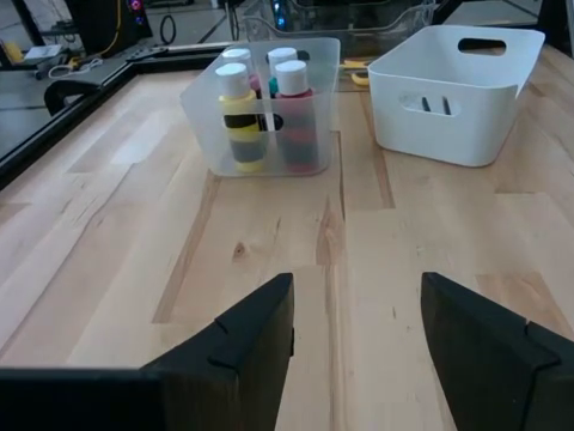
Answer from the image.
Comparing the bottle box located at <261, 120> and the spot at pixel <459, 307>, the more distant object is the bottle box located at <261, 120>.
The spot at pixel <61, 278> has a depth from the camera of 314 millimetres.
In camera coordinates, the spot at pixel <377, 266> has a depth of 275 millimetres.
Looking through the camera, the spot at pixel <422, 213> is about 313 millimetres away.
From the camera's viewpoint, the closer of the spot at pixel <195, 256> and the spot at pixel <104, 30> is the spot at pixel <195, 256>.
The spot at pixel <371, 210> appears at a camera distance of 327 millimetres.
